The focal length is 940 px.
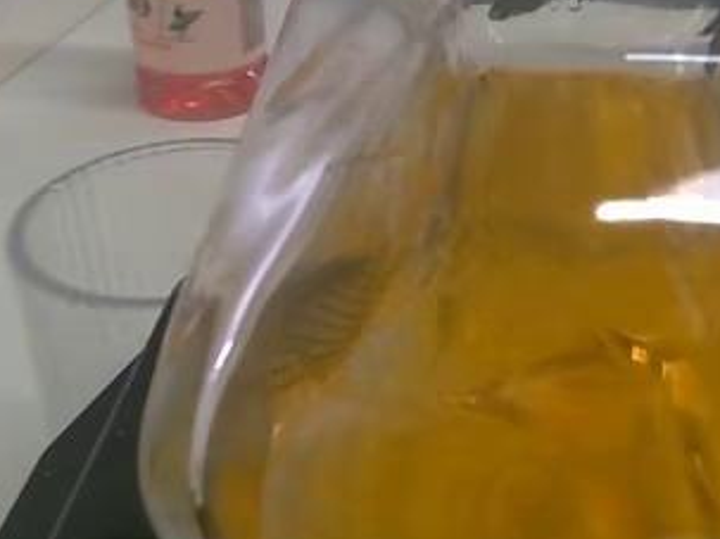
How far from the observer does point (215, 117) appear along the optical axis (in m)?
0.457

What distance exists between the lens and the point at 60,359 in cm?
19.6

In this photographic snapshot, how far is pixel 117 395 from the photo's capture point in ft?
0.265

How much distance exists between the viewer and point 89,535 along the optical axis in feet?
0.224

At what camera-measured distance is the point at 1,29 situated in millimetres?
559

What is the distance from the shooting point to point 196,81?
0.447m

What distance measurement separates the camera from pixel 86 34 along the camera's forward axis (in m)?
0.551

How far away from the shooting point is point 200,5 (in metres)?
0.432

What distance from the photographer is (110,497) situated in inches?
2.79
